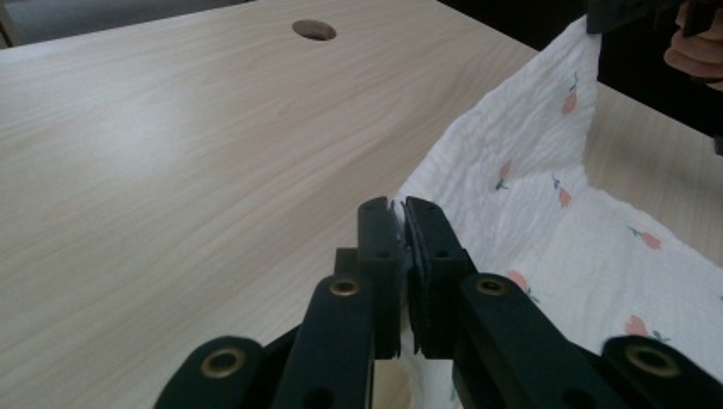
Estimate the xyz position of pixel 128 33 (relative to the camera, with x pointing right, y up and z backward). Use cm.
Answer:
(-20.9, 15.4, -33.0)

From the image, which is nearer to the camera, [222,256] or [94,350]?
[94,350]

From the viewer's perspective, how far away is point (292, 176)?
257 mm

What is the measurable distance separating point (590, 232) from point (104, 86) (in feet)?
1.257

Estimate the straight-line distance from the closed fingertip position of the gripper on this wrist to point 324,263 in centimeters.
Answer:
11.1

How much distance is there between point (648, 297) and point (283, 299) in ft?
0.775

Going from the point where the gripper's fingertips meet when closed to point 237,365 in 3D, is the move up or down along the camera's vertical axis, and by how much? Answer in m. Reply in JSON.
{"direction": "down", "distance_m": 0.017}

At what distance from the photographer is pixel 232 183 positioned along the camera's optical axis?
0.794ft

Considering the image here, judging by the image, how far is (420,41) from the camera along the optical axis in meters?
0.447

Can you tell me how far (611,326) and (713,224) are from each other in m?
0.194

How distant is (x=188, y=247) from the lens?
205 mm

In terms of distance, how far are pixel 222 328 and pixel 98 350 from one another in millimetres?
52

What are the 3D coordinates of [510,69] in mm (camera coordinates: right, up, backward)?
(181, 166, -449)

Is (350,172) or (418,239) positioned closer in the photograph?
(418,239)

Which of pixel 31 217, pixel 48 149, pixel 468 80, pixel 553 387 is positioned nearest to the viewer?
pixel 553 387

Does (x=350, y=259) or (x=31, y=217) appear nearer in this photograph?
(x=350, y=259)

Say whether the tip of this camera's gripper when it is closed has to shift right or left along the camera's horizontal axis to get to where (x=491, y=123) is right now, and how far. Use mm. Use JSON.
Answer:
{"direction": "right", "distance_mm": 64}

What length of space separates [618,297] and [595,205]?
8.7 cm

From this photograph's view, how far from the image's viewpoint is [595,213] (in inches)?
11.49

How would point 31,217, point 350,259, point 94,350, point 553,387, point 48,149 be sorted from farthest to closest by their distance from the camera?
point 48,149 → point 31,217 → point 94,350 → point 350,259 → point 553,387

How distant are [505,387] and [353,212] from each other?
19.7cm

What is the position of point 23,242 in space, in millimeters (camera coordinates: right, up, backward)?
(-174, -19, -188)

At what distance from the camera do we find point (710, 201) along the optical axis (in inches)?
13.55

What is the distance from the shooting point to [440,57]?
431 millimetres

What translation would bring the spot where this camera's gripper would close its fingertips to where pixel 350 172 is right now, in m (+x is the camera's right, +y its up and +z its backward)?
(-0.018, 0.031, -0.158)

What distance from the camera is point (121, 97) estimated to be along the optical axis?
274 millimetres

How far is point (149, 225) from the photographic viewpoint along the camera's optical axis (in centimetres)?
20.9
